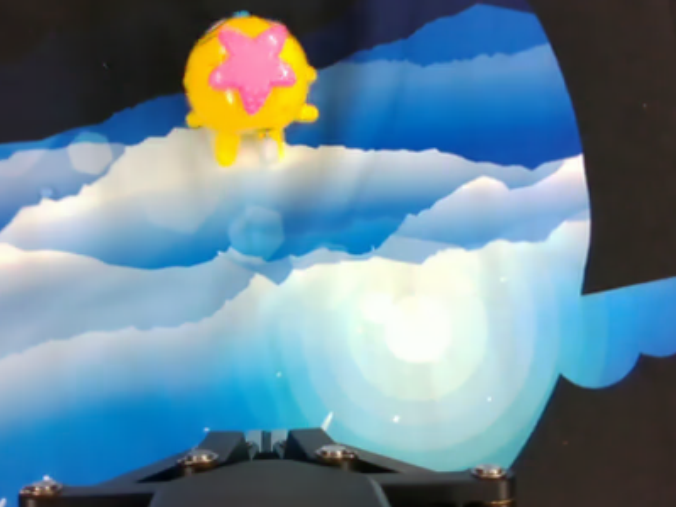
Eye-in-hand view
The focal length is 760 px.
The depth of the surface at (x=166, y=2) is 13 in.
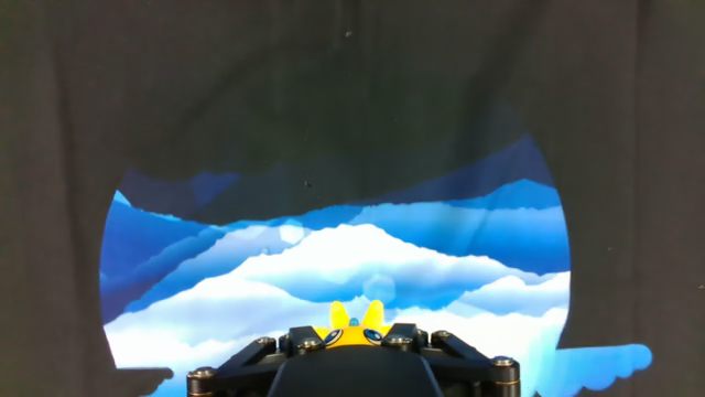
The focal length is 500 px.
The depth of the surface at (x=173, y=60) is 14 in.
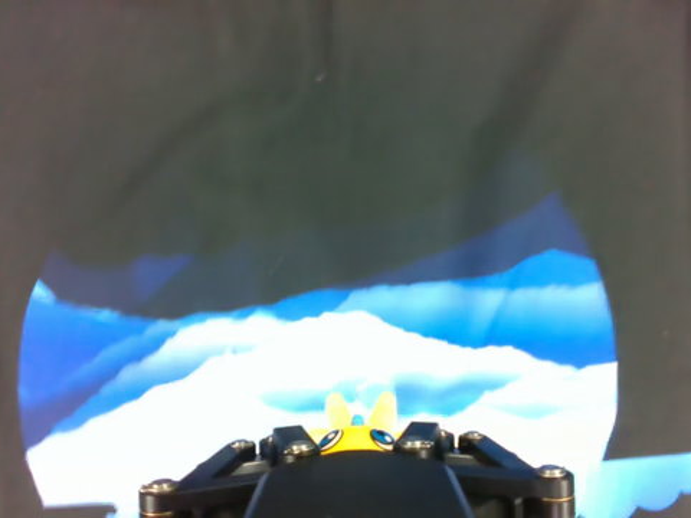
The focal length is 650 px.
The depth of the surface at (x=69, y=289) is 15 in.
